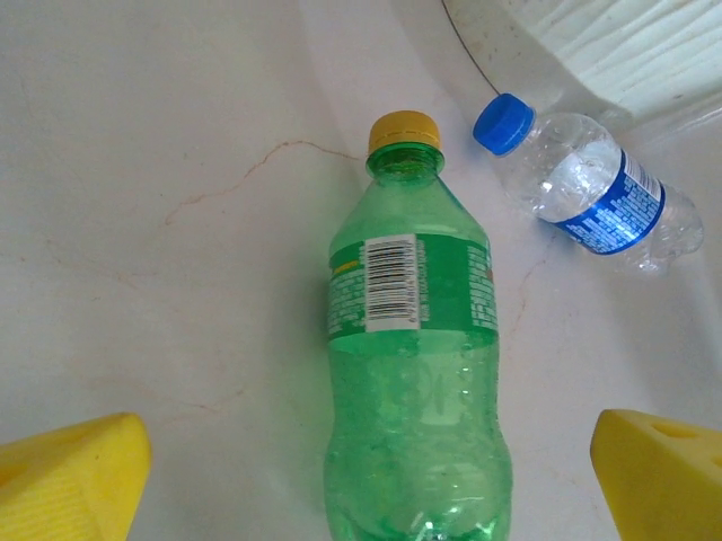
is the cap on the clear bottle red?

no, the cap on the clear bottle is blue.

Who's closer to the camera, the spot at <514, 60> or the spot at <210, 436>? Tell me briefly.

The nearer one is the spot at <210, 436>.

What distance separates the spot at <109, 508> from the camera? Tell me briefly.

Maybe 3.2 inches.

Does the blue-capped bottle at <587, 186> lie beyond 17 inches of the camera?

No.

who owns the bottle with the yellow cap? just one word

unknown

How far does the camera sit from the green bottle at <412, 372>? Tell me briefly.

About 5.0 inches.

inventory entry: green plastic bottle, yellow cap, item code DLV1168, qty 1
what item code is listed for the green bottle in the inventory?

item code DLV1168

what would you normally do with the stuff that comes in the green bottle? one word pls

drink

